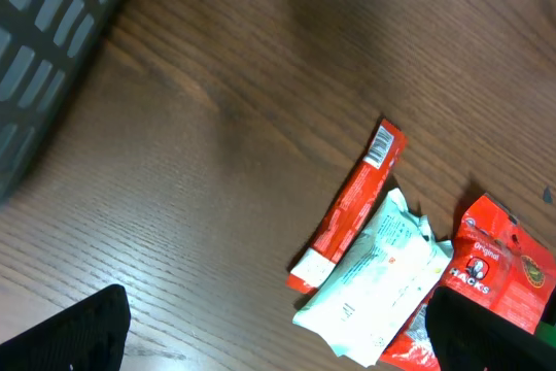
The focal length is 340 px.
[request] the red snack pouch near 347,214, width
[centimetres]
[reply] Approximately 2.8 centimetres.
